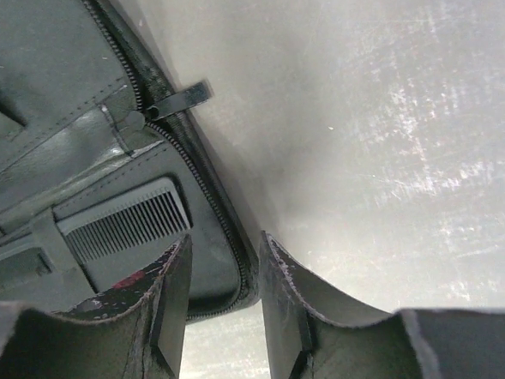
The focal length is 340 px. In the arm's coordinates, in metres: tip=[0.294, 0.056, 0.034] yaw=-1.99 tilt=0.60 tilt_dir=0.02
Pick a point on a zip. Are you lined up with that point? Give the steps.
Zip: at (90, 7)
Spot straight below the gripper: (232, 229)
Error right in the image: about -0.060 m
Error up in the image: about 0.096 m
Image right, in the arm's axes = (cos(yaw), sin(yaw)) = (cos(-1.99), sin(-1.99)) = (-0.407, -0.913)
Image up, in the arm's axes = (-sin(yaw), cos(yaw)) = (0.913, -0.407)
Move = error right * image right + error up * image up = -0.060 * (-0.407, -0.913) + 0.096 * (0.913, -0.407) = (0.112, 0.016) m
New position = tip + move = (0.294, 0.056) + (0.112, 0.016) = (0.406, 0.072) m
Length of the move = sqrt(0.112^2 + 0.016^2) = 0.113 m
Lined up (within 0.02 m)? 0.113 >= 0.02, so no
